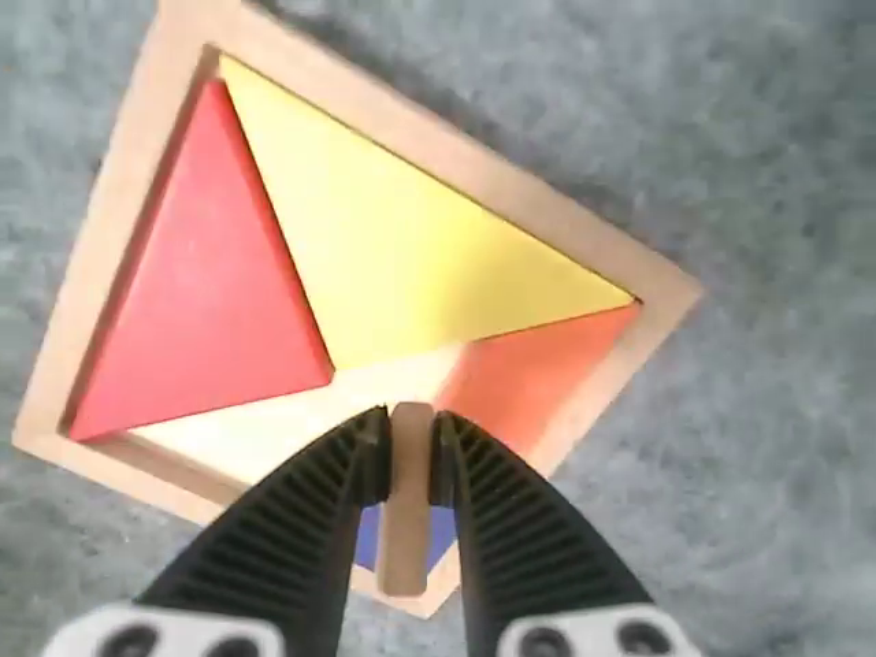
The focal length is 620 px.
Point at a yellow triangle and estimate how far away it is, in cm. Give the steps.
Location: (408, 267)
Endpoints: (327, 346), (429, 175)
Size in pixels = sqrt((429 - 327)^2 + (346 - 175)^2) = 199 px
Physical size: about 4.6 cm
Depth = focal length * physical size / size in pixels = 620 * 4.6 / 199 = 14.3 cm
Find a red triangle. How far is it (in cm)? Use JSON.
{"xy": [211, 327], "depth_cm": 14.2}
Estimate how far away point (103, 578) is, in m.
0.184
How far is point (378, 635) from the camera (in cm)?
19.2
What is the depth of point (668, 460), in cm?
16.3
